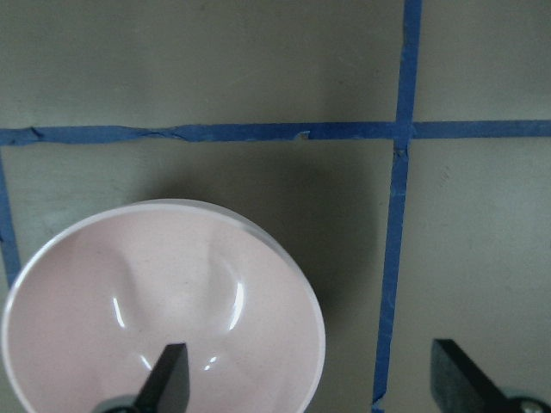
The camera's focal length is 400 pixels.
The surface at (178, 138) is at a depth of 22 cm.
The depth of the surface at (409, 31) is 21 cm.
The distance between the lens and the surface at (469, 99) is 23 cm.
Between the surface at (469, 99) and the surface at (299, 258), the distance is 14 cm.
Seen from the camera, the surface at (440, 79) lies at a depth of 22 cm.
